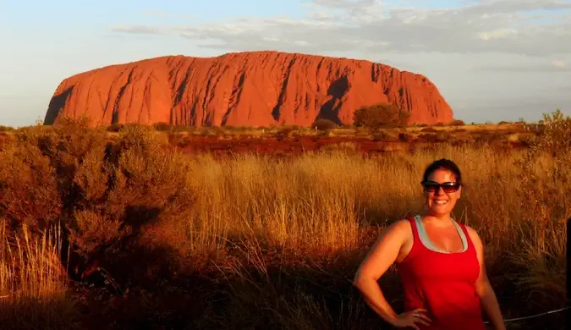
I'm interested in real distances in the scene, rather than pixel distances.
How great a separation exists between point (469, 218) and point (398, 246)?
15.7ft

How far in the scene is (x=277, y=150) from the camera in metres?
22.7

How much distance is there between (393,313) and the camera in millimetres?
2463

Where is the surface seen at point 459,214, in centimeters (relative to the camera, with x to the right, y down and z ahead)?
(212, 60, 734)

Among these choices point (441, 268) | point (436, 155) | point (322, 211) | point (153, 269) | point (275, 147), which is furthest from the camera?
point (275, 147)

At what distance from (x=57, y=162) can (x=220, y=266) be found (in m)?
2.52

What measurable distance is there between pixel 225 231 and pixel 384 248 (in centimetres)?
433

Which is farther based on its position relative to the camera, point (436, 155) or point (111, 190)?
point (436, 155)

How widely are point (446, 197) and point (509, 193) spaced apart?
4.43 m

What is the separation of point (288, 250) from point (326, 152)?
464 inches

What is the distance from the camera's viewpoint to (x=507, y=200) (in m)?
6.57

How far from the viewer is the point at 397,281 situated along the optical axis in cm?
503

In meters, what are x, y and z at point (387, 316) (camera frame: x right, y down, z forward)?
(0.41, 0.62, 2.46)

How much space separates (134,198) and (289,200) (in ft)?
9.74

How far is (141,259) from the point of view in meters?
5.88

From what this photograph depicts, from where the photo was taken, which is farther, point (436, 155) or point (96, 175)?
point (436, 155)

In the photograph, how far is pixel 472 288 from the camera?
2551 millimetres

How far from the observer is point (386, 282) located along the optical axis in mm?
5004

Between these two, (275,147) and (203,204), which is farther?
(275,147)

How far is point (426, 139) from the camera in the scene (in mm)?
29859

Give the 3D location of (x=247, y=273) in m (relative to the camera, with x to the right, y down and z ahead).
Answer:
(-0.33, 0.95, 5.31)

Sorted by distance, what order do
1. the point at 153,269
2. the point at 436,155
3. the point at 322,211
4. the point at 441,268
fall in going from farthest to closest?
1. the point at 436,155
2. the point at 322,211
3. the point at 153,269
4. the point at 441,268

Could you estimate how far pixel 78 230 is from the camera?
19.7 feet
